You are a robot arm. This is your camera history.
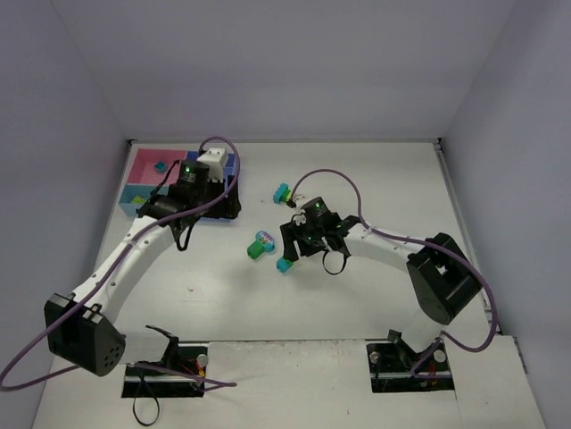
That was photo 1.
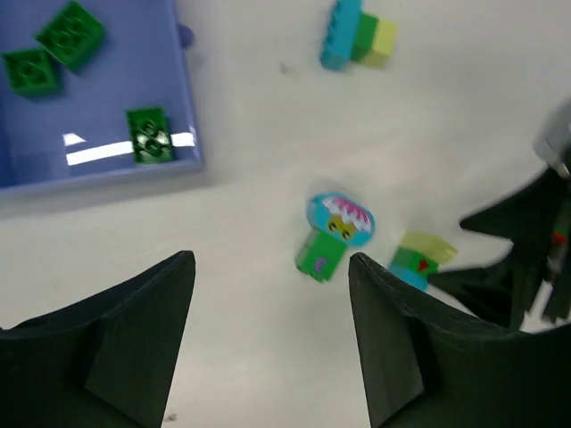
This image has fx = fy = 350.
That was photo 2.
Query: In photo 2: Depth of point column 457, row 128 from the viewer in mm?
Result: 372 millimetres.
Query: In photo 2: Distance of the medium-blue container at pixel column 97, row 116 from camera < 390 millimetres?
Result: Yes.
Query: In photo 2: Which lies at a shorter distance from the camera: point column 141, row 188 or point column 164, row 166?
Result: Point column 164, row 166.
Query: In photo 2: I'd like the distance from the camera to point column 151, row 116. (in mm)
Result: 300 millimetres.
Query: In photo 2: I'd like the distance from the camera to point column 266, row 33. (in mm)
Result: 339 millimetres.
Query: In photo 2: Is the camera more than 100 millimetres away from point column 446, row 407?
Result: No.
